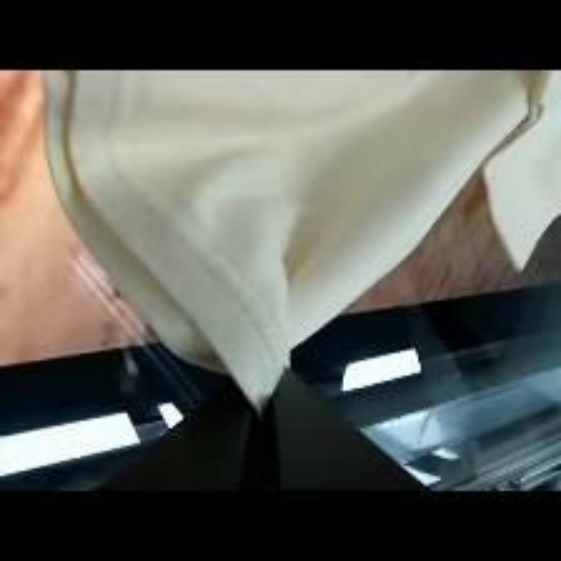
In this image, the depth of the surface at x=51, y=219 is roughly twenty-two centimetres.
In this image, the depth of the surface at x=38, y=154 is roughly twenty-one centimetres.
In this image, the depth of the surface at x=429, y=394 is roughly forty-one centimetres.
